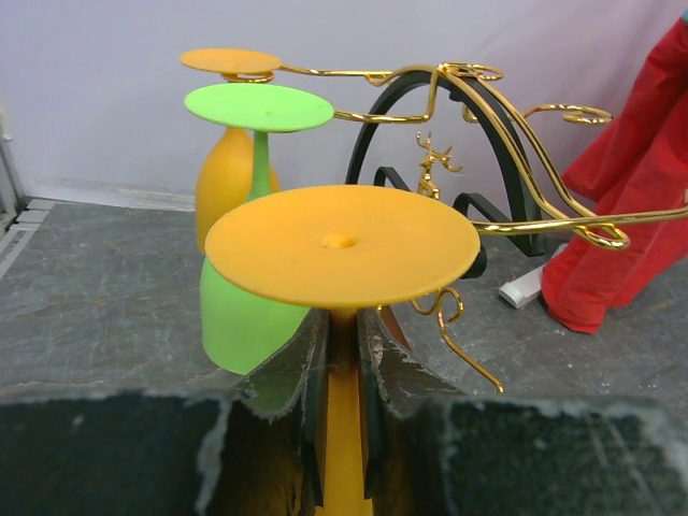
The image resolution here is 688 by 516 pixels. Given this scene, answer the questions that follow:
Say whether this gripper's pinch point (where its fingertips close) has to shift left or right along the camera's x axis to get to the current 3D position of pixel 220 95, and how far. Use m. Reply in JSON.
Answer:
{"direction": "left", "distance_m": 0.063}

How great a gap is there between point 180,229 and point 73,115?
0.183 meters

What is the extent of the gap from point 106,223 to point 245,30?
0.956 ft

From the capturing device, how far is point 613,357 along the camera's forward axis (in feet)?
1.655

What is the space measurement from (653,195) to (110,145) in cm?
62.2

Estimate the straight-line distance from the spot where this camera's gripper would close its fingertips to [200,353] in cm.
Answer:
30.1

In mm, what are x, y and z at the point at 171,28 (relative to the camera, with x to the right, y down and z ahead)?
(-197, -252, 457)

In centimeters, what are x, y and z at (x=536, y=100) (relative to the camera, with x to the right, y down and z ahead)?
(24.8, -20.9, 55.4)

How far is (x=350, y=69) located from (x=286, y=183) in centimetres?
17.3

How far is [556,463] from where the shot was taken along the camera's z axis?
0.099ft

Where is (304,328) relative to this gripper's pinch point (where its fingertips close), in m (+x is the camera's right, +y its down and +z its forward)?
(-0.010, 0.001, -0.032)

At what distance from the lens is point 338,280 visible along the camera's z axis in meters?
0.098

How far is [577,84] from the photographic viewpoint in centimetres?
54.7

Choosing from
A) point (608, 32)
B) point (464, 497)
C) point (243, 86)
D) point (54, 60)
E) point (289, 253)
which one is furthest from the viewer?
point (608, 32)

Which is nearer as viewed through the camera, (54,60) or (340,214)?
(340,214)

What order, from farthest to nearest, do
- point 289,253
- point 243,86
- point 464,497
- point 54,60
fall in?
point 54,60
point 243,86
point 289,253
point 464,497

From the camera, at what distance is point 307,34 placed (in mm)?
474

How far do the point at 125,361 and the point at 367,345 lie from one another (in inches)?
14.01

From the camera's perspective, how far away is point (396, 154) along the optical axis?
0.575m

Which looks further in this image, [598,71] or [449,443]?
[598,71]

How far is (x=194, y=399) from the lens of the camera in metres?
0.034

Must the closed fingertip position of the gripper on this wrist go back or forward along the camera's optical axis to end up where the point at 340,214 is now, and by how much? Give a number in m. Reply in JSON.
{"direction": "back", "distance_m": 0.024}

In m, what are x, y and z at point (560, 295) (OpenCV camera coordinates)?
(0.262, 0.047, 0.520)

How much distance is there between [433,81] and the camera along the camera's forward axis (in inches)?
9.91

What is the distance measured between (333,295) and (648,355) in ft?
1.900

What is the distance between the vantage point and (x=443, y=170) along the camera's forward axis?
0.600 meters

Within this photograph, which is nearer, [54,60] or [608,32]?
[54,60]
